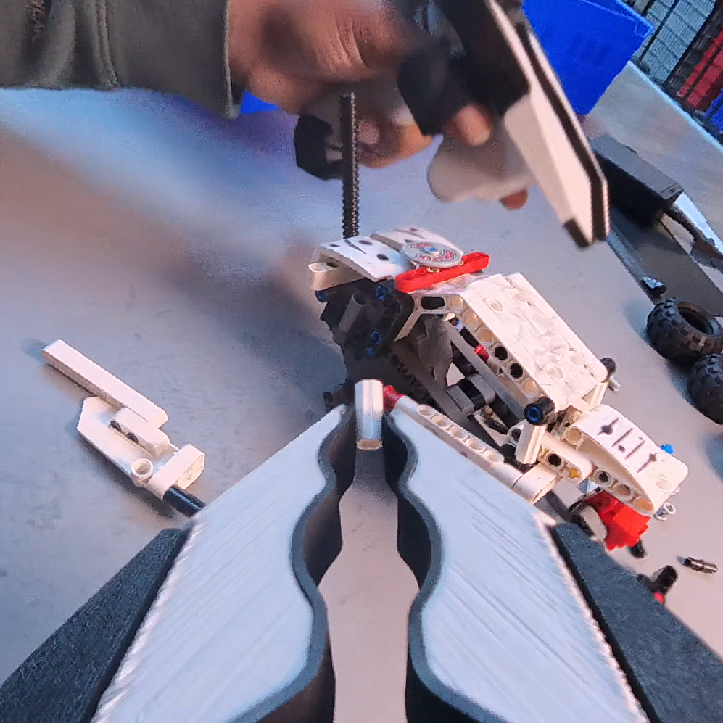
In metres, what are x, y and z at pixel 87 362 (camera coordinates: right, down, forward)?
(-0.108, 0.003, 0.237)

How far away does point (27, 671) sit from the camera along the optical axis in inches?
2.62

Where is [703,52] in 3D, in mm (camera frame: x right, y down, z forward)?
(2468, -2126, 4647)

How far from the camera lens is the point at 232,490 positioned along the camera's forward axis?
102mm

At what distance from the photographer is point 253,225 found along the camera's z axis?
0.363 metres

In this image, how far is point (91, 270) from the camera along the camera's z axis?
0.290 metres

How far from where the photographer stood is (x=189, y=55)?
30.4 centimetres

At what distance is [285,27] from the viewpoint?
0.294m

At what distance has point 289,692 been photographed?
0.206 feet

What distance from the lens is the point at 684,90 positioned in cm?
471.3

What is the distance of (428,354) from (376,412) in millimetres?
111

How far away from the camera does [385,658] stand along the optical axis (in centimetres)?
19.3

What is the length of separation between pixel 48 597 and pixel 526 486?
0.158 metres

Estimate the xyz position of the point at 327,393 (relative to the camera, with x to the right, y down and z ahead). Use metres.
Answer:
(-0.015, 0.018, 0.267)
